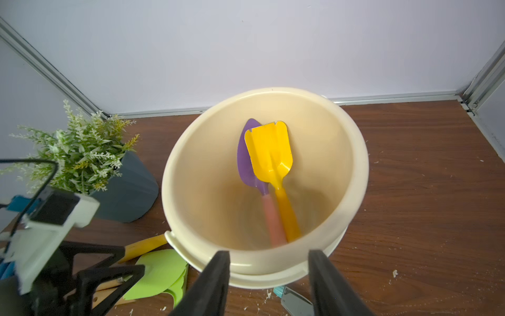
Along the tool's pointing axis, how far past the tip is the yellow trowel seen at 267,139 (centimetres)?
Answer:
19.6 cm
Left/right offset of the yellow trowel seen at 267,139 with respect to the end effector (centimetres)?
Answer:
Right 0.9 cm
